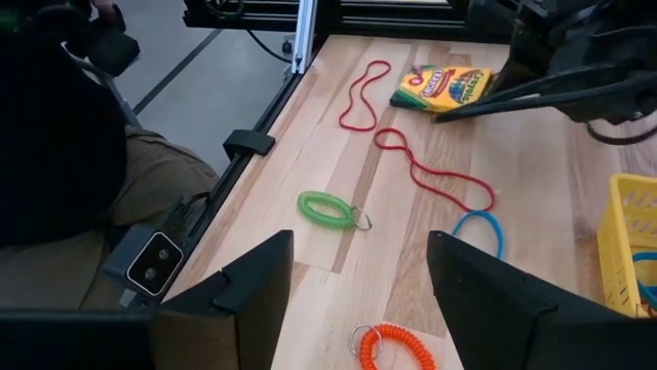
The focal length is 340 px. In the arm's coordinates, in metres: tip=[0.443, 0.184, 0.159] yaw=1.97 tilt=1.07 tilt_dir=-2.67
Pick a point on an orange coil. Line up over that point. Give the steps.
Orange coil: pixel (391, 332)
Where the gripper would land: (375, 365)
Error right in the picture: about 0.014 m
Error up in the picture: about 0.020 m
Picture right, in the arm's axes = (cos(yaw), sin(yaw)) = (cos(1.97), sin(1.97)) = (-0.389, 0.921)
Picture up, in the arm's axes = (-sin(yaw), cos(yaw)) = (-0.921, -0.389)
Move = error right * picture right + error up * picture up = 0.014 * (-0.389, 0.921) + 0.020 * (-0.921, -0.389) = (-0.024, 0.005) m
Target = tip + move = (0.443, 0.184) + (-0.024, 0.005) = (0.419, 0.189) m
Length of the move = sqrt((-0.024)^2 + 0.005^2) = 0.025 m
Lined up already (within 0.02 m)? 0.025 >= 0.02, so no
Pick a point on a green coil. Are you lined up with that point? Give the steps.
Green coil: pixel (343, 222)
Where the gripper would land: (375, 365)
Error right in the picture: about -0.019 m
Error up in the picture: about 0.117 m
Picture right, in the arm's axes = (cos(yaw), sin(yaw)) = (cos(1.97), sin(1.97)) = (-0.389, 0.921)
Picture up, in the arm's axes = (-sin(yaw), cos(yaw)) = (-0.921, -0.389)
Move = error right * picture right + error up * picture up = -0.019 * (-0.389, 0.921) + 0.117 * (-0.921, -0.389) = (-0.100, -0.063) m
Target = tip + move = (0.443, 0.184) + (-0.100, -0.063) = (0.343, 0.121) m
Length of the move = sqrt((-0.100)^2 + (-0.063)^2) = 0.118 m
Lined up (within 0.02 m)? 0.118 >= 0.02, so no
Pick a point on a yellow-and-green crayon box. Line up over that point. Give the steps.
Yellow-and-green crayon box: pixel (436, 88)
Where the gripper would land: (375, 365)
Error right in the picture: about 0.097 m
Error up in the picture: about 0.284 m
Picture right, in the arm's axes = (cos(yaw), sin(yaw)) = (cos(1.97), sin(1.97)) = (-0.389, 0.921)
Picture up, in the arm's axes = (-sin(yaw), cos(yaw)) = (-0.921, -0.389)
Move = error right * picture right + error up * picture up = 0.097 * (-0.389, 0.921) + 0.284 * (-0.921, -0.389) = (-0.299, -0.021) m
Target = tip + move = (0.443, 0.184) + (-0.299, -0.021) = (0.144, 0.163) m
Length of the move = sqrt((-0.299)^2 + (-0.021)^2) = 0.300 m
Lined up already (within 0.02 m)? 0.300 >= 0.02, so no
